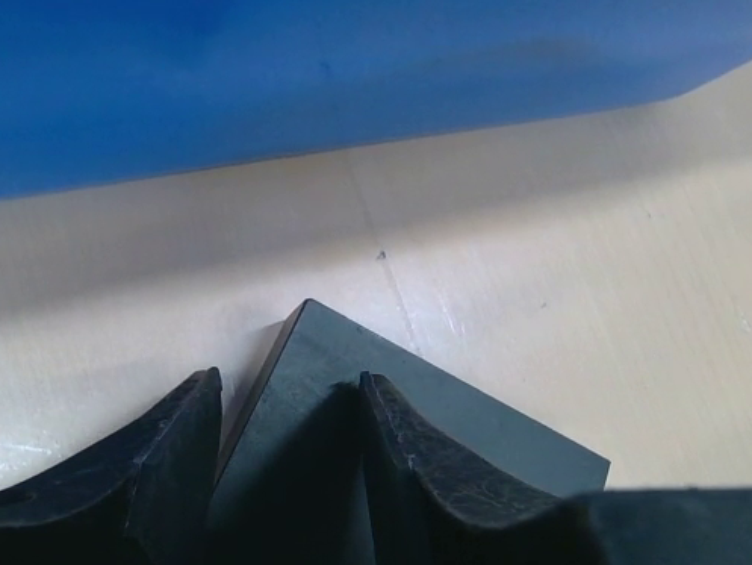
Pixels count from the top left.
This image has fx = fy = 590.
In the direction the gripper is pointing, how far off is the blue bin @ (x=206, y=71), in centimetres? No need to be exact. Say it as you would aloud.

Two centimetres

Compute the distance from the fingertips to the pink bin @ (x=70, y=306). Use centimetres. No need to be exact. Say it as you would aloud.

Not found

